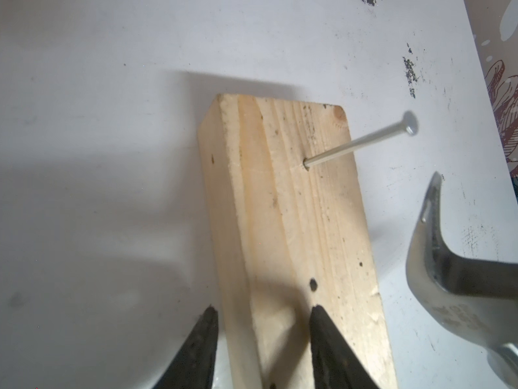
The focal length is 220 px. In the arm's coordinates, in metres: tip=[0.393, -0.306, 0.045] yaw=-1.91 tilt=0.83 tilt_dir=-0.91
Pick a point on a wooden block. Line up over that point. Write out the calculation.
Wooden block: pixel (288, 218)
Spot straight below the gripper: (262, 316)
Gap right in the image ≈ 0.008 m
Gap up in the image ≈ 0.039 m
Image right, in the arm's axes = (cos(yaw), sin(yaw)) = (cos(-1.91), sin(-1.91)) = (-0.333, -0.943)
Image up, in the arm's axes = (-sin(yaw), cos(yaw)) = (0.943, -0.333)
Move = gap right * image right + gap up * image up = 0.008 * (-0.333, -0.943) + 0.039 * (0.943, -0.333) = (0.034, -0.021) m
New position = tip + move = (0.393, -0.306) + (0.034, -0.021) = (0.427, -0.327) m
Distance to move = sqrt(0.034^2 + (-0.021)^2) = 0.040 m
Lined up before the move (within 0.02 m)? 0.040 >= 0.02, so no
